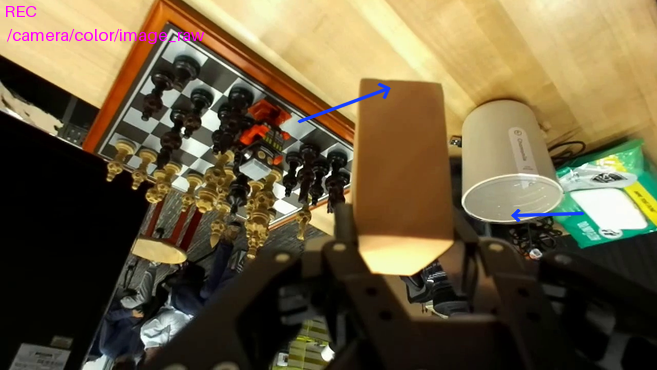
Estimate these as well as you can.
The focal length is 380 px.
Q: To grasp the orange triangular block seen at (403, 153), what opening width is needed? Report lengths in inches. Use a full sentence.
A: The orange triangular block seen at (403, 153) measures 1.6in across.
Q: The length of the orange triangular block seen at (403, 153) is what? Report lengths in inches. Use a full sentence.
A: At full length, the orange triangular block seen at (403, 153) measures close to 3.4in.
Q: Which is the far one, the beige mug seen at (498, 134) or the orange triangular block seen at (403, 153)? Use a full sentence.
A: Of the beige mug seen at (498, 134) and the orange triangular block seen at (403, 153), the camera is farther from the beige mug.
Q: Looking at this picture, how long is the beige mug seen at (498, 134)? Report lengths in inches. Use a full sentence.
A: Measured along its longest side, the beige mug seen at (498, 134) is about 5.9in.
